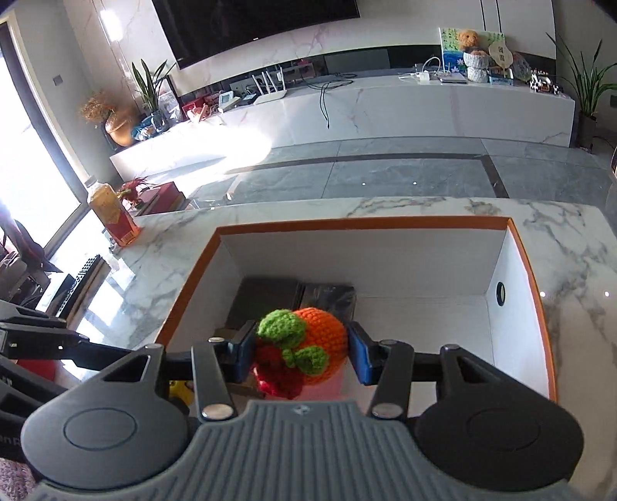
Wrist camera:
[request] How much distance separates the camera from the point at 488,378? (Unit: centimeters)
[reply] The camera is 6.6 centimeters from the point at 488,378.
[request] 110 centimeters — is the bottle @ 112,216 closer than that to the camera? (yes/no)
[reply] yes
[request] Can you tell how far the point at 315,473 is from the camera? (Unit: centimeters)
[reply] I'd say 3.8 centimeters.
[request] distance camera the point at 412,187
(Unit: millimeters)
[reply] Looks like 1113 millimeters.
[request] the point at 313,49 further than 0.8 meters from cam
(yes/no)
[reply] yes
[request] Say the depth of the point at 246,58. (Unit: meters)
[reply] Estimated at 1.480 meters.
